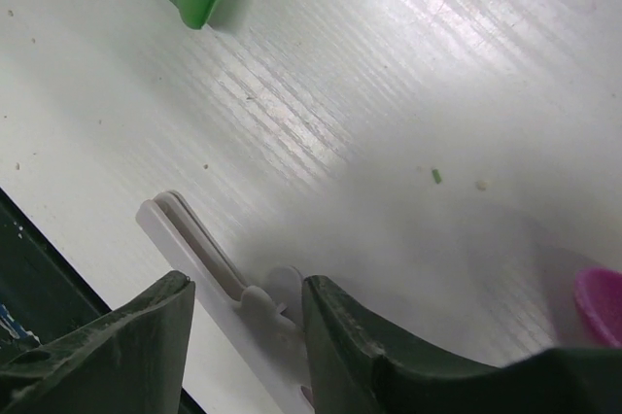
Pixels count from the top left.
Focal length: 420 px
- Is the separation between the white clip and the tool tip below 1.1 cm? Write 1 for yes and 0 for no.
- 0
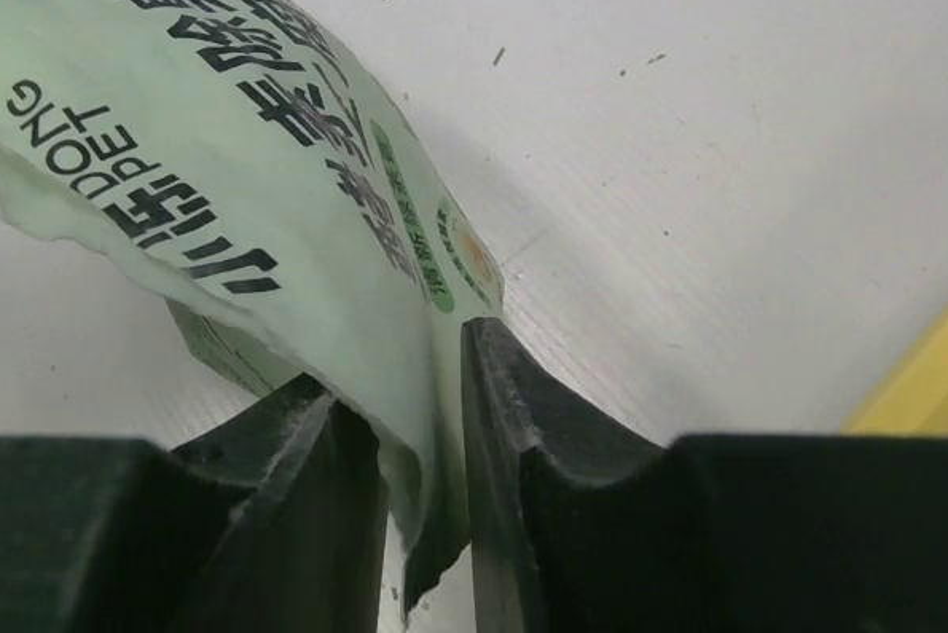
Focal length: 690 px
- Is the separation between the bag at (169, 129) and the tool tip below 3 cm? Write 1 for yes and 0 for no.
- 0
